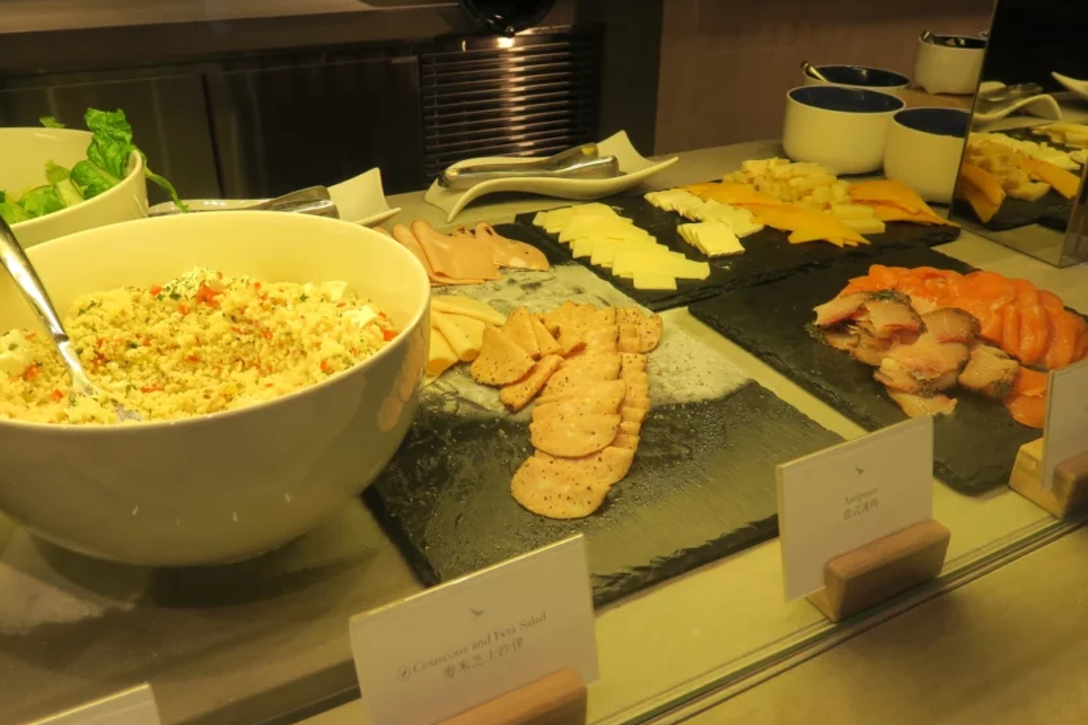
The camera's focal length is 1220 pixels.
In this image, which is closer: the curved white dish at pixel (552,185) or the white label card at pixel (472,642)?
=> white label card
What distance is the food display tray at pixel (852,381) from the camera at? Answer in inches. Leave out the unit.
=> 32
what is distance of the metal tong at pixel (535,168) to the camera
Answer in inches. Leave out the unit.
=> 43
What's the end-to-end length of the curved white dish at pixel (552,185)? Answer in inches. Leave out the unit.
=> 9
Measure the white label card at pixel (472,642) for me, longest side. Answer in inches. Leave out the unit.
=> 4
